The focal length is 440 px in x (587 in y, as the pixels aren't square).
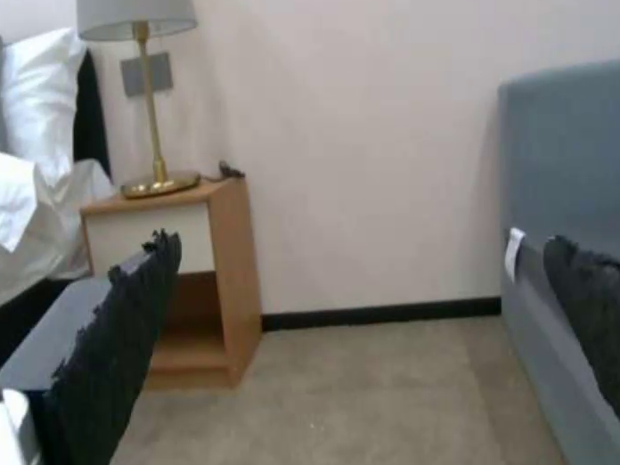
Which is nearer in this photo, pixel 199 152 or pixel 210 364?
pixel 210 364

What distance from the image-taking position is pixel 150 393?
129.1 cm

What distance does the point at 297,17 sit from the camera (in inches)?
54.71

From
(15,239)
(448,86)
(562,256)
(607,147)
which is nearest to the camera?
(562,256)

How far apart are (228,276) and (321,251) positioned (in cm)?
35.2

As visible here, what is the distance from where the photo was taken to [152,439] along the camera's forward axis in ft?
3.63

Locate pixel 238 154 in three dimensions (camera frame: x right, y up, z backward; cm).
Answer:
(-24.2, 19.7, -149.4)

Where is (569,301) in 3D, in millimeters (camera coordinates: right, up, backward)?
(65, -13, -106)

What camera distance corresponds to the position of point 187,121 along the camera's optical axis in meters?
1.51

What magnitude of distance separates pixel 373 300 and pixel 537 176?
0.59 m

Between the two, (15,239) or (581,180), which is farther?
(581,180)

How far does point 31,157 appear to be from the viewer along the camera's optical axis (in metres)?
1.26

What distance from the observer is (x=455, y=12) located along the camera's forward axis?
1305 mm

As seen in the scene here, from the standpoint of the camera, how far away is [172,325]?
150.5cm

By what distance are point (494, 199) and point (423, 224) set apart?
0.23 m

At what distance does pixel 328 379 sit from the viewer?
1.24 metres

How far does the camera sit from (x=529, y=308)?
0.96 metres

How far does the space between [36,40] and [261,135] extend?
2.428 feet

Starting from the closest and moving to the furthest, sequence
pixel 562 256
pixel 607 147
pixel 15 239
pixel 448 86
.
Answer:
pixel 562 256 < pixel 15 239 < pixel 607 147 < pixel 448 86

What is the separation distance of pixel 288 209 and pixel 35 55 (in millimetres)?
862

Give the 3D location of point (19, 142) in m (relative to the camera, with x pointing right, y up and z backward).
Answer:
(-0.823, 0.189, -1.258)

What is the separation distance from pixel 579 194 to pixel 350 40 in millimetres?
743

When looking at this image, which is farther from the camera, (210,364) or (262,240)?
(262,240)
